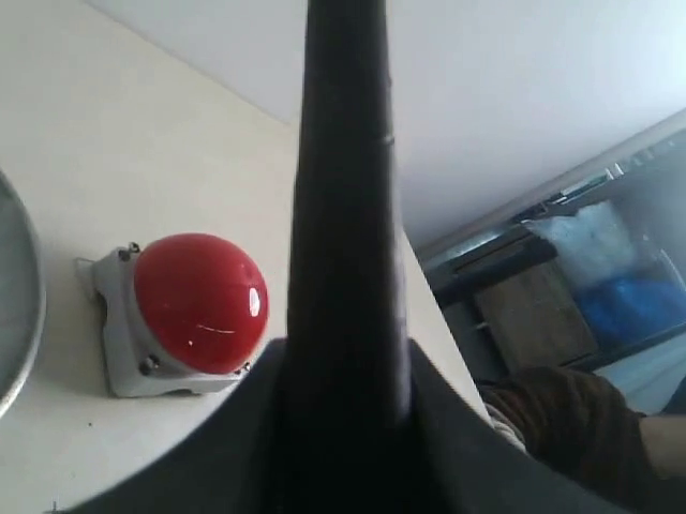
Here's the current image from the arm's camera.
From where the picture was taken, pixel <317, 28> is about 10 centimetres away.
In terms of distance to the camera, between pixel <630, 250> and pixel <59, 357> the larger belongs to pixel <630, 250>.
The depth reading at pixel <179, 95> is 52 centimetres.
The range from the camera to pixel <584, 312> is 336 centimetres.
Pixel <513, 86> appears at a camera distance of 86 centimetres.
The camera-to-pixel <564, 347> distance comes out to 343 centimetres.
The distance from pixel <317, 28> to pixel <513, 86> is 83 centimetres.
